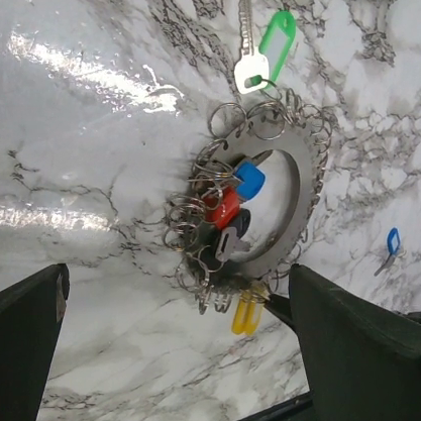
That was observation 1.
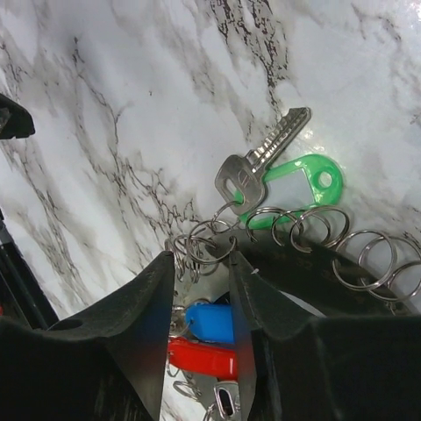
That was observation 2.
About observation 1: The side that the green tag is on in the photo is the right.
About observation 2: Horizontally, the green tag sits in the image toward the right.
